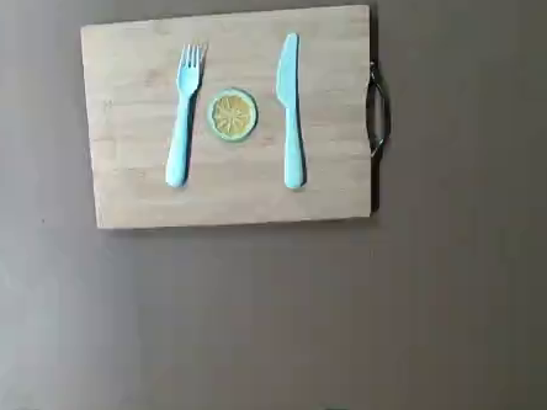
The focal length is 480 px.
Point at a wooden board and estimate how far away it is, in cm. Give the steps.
Location: (131, 58)
Endpoints: (89, 126), (365, 111)
Span in the image = sqrt((365 - 89)**2 + (126 - 111)**2) = 276 px
Real span ~ 32.9 cm
Depth = focal length * real span / span in the image = 480 * 32.9 / 276 = 57.2 cm
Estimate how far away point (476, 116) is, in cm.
55.2
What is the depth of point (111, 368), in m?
0.635
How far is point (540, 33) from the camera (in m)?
0.534
